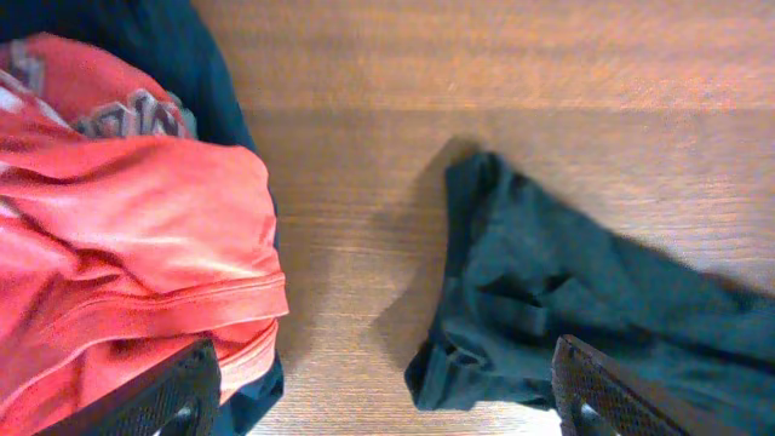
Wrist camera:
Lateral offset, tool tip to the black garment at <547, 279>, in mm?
right 108 millimeters
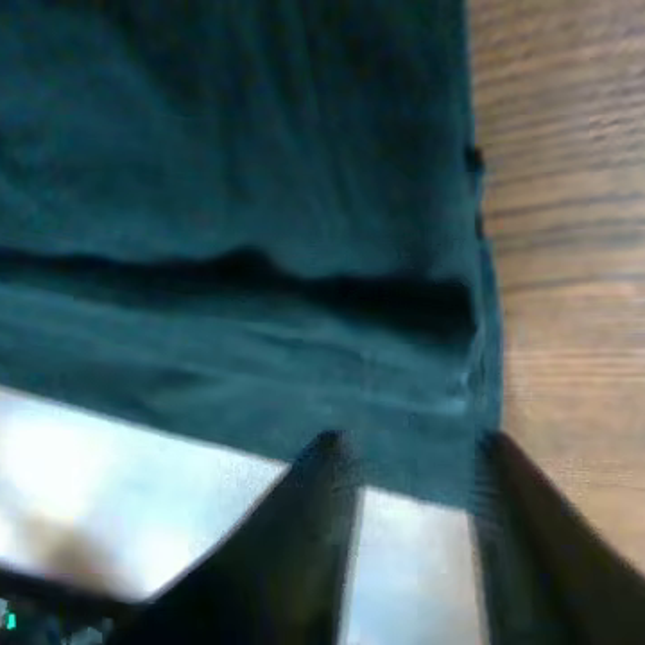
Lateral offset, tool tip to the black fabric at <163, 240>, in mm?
left 60 millimeters
